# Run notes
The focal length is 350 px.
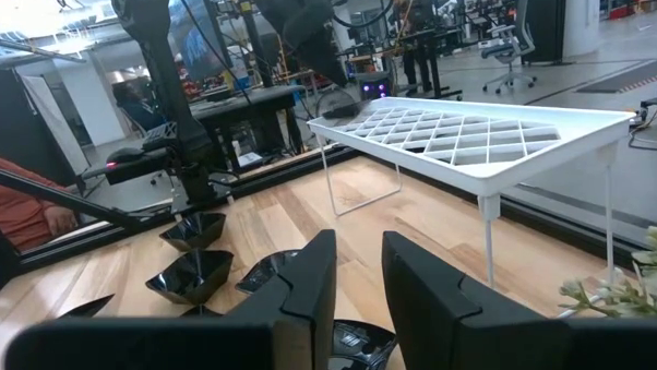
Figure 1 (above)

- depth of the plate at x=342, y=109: 50.5 cm
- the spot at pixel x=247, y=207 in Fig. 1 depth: 66.0 cm
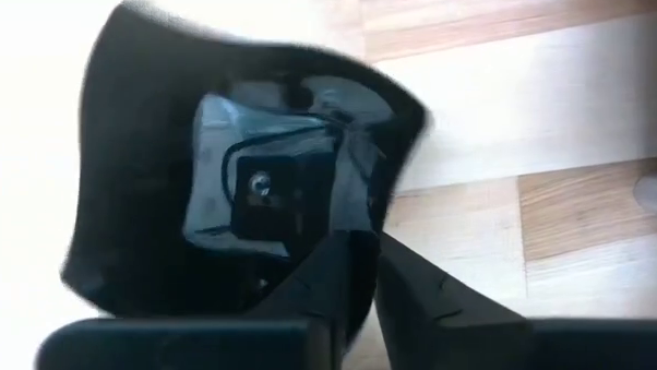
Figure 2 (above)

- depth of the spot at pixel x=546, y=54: 11.4 cm
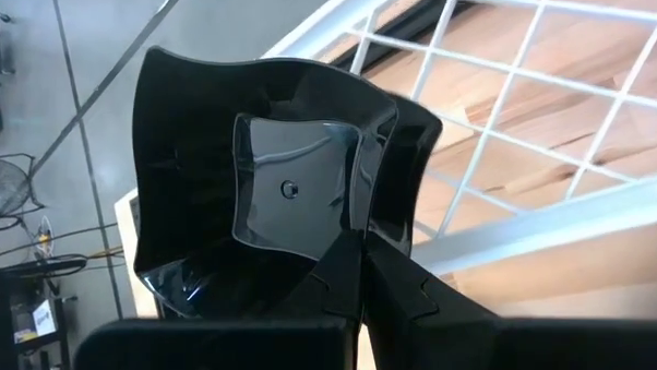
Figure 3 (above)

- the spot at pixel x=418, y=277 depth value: 7.4 cm
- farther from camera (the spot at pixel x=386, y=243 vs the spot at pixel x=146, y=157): The spot at pixel x=146, y=157
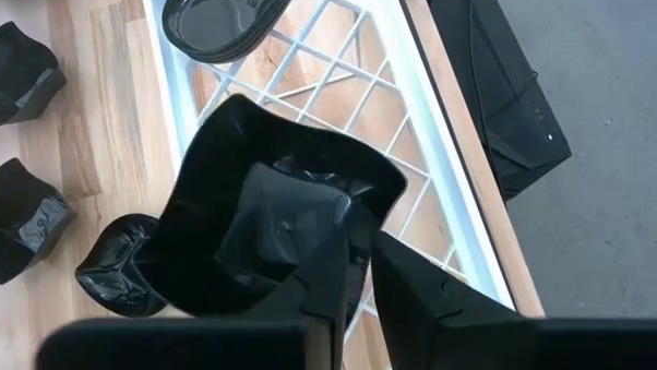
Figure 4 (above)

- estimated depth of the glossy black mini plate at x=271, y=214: 15.0 cm
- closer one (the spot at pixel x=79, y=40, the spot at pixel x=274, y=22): The spot at pixel x=274, y=22
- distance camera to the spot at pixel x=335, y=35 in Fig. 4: 37.4 cm
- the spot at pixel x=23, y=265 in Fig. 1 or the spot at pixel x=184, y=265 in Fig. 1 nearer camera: The spot at pixel x=184, y=265 in Fig. 1
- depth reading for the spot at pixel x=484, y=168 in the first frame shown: 23.3 cm
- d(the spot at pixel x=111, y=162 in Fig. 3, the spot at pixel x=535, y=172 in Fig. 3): 238.4 cm
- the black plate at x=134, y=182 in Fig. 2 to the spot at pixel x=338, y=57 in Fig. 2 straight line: 8.1 cm
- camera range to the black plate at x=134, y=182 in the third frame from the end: 12.0 cm
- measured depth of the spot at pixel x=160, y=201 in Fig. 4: 34.5 cm
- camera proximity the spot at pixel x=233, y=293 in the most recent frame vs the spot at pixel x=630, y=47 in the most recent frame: The spot at pixel x=233, y=293 in the most recent frame
